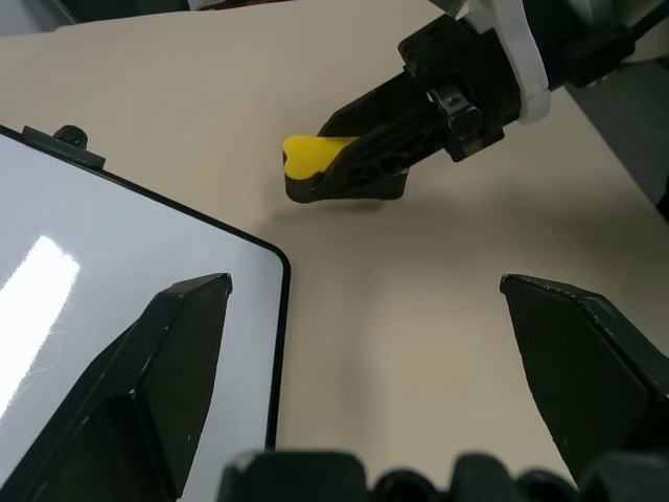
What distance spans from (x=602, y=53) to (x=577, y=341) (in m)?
0.145

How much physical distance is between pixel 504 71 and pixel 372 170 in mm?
71

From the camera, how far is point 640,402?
6.0cm

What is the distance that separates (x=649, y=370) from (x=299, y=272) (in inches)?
7.38

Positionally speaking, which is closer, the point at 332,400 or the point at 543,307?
the point at 543,307

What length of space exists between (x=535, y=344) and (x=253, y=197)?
21.7cm

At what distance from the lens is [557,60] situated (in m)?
0.172

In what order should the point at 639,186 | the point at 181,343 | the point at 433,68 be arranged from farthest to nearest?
the point at 639,186 → the point at 433,68 → the point at 181,343

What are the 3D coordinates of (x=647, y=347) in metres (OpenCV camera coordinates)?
(0.050, 0.015, 0.066)

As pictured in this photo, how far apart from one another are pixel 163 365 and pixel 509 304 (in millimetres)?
80

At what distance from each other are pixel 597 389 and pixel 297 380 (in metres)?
0.148

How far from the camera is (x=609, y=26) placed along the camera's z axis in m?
0.158

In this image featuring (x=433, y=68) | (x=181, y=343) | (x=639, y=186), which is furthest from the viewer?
(x=639, y=186)

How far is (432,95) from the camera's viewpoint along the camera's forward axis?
0.182 metres

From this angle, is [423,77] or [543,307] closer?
[543,307]

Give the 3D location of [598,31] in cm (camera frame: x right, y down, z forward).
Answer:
(10.3, -8.7, 15.9)

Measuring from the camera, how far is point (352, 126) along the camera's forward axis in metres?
0.222

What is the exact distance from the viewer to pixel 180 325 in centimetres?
7.1

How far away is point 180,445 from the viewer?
70 millimetres

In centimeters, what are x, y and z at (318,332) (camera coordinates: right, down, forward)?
(-0.8, 4.1, 21.2)

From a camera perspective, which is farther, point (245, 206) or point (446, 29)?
point (245, 206)

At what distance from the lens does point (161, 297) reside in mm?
76

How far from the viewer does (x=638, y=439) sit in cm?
6.1
